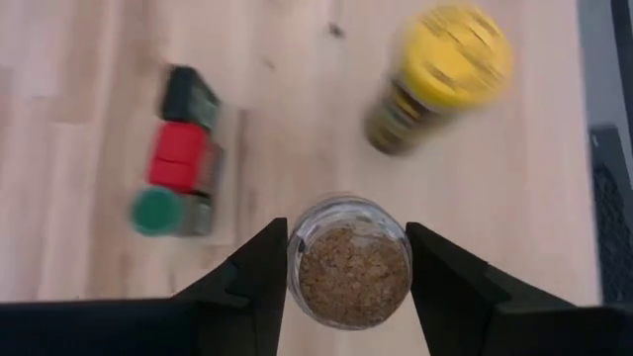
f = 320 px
**Question:** To put a marker next to the small jar @ (x=350, y=271) on the side farthest from the yellow-lidded jar @ (x=456, y=62), should it go on the right or left of the small jar @ (x=350, y=271) in the photo?
**Answer:** left

**Question:** If the small jar @ (x=350, y=271) had been mistakenly moved to exactly where the yellow-lidded jar @ (x=456, y=62) is, which way would it need to go back in the image, left or right?
**Answer:** left

**Question:** If the yellow-lidded jar @ (x=456, y=62) and the small jar @ (x=350, y=271) were towed in a line straight toward the camera, would the small jar @ (x=350, y=271) be in front?
**Answer:** yes

